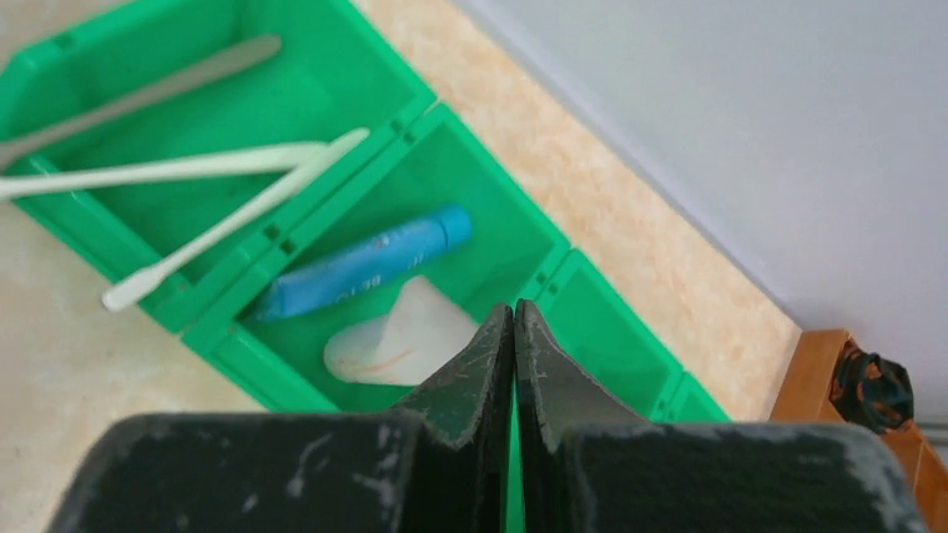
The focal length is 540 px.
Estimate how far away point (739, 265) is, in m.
0.573
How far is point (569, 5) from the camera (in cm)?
42.0
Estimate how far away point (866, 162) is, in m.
0.411
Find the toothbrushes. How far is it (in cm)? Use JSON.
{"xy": [187, 167], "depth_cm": 27.1}
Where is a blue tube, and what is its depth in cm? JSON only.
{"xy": [367, 262], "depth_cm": 31.8}
